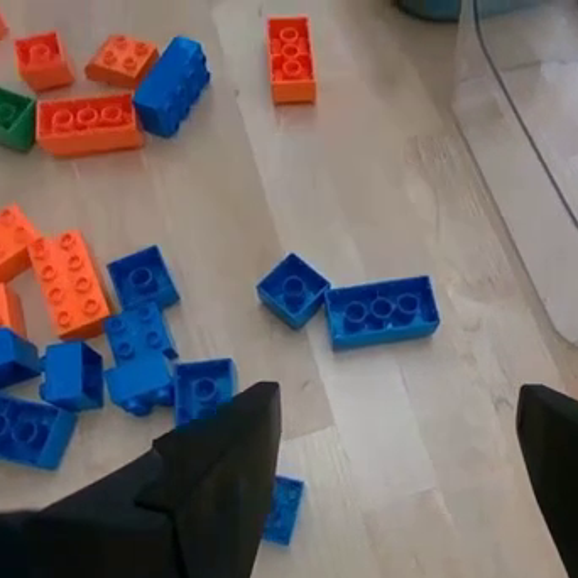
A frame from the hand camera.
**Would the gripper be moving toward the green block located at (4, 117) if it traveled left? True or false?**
true

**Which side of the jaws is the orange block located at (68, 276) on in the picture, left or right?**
left

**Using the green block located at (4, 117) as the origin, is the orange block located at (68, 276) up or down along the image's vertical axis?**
down

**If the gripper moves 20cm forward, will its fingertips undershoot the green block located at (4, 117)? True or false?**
true

